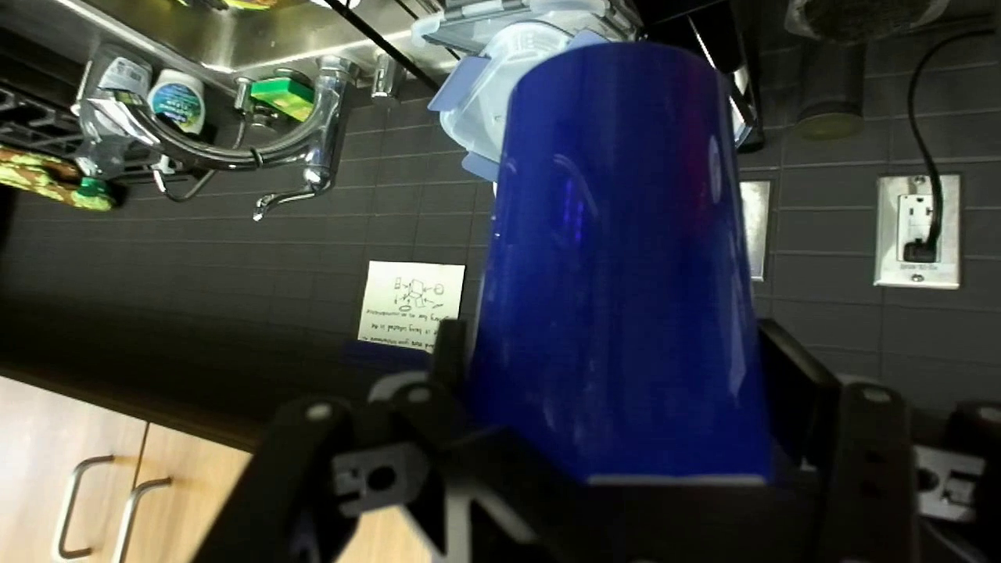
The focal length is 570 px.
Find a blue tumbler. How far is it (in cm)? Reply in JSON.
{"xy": [616, 366], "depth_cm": 11.7}
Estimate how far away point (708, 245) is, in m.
0.128
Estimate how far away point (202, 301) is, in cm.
104.3
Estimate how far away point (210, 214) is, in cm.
106.6
